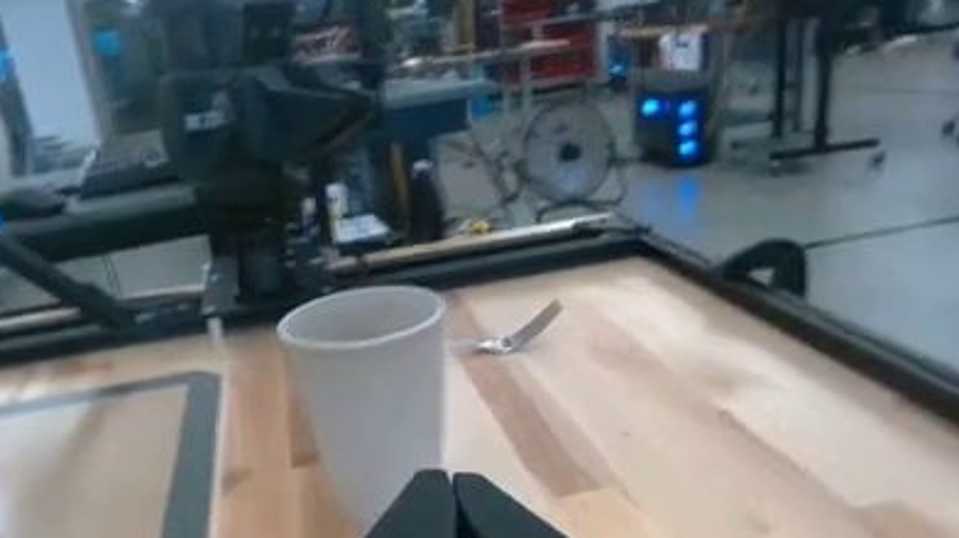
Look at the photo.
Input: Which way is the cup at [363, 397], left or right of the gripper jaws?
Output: left
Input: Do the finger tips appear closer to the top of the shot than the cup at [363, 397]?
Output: no
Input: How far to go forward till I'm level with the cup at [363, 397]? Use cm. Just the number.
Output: 25.0
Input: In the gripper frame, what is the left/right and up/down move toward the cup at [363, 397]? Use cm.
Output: left 1.6, down 8.9
